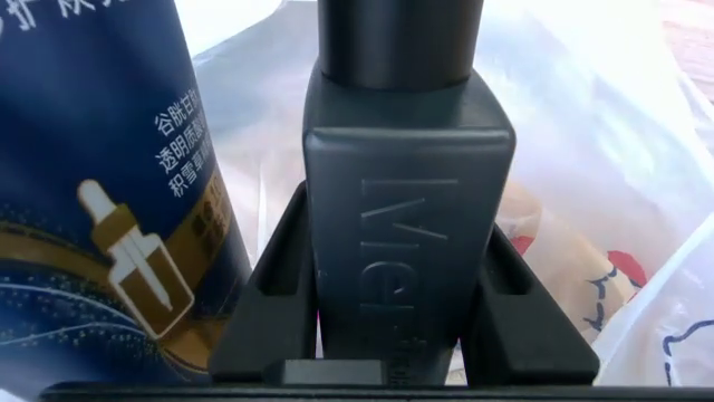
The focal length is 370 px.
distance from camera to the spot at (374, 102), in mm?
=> Somewhere near 60 millimeters.
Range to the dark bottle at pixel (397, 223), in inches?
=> Estimated at 2.5 inches.
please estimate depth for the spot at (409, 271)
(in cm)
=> Maybe 7.1 centimeters.
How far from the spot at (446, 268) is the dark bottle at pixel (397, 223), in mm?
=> 15 millimeters
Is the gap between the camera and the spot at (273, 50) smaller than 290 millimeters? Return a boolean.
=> True
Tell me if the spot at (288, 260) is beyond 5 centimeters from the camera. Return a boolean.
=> True
